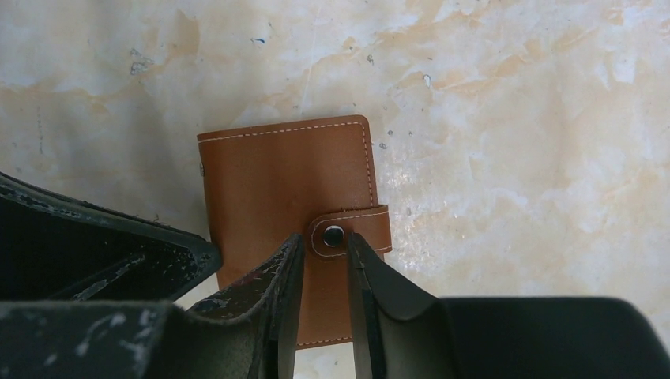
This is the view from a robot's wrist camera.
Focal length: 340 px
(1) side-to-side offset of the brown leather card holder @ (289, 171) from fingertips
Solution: Left 16 mm.
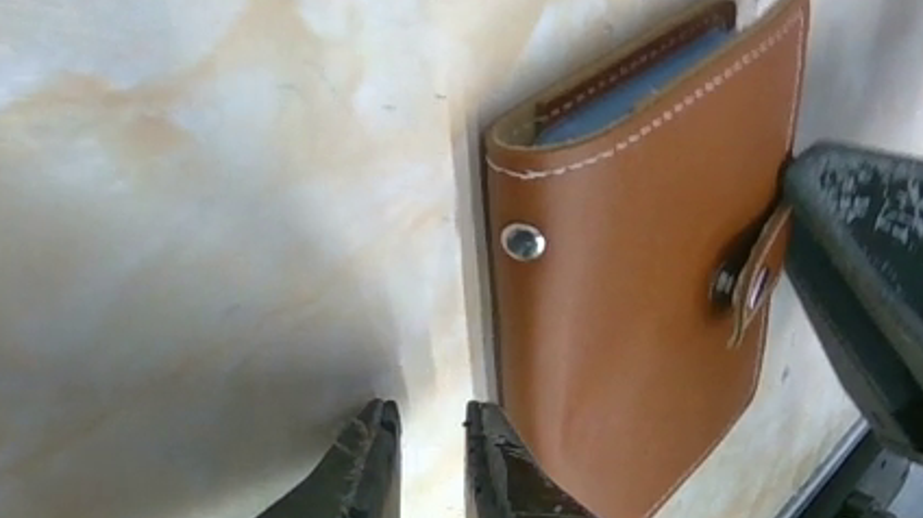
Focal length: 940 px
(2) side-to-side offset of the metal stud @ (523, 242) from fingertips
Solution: Right 15 mm.
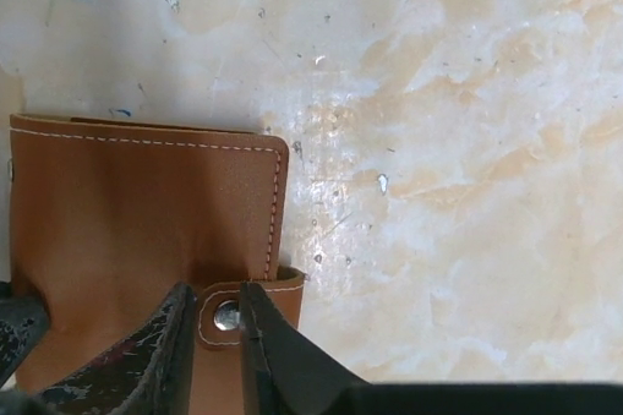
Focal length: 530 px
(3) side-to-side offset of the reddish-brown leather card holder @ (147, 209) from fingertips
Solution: Left 21 mm.
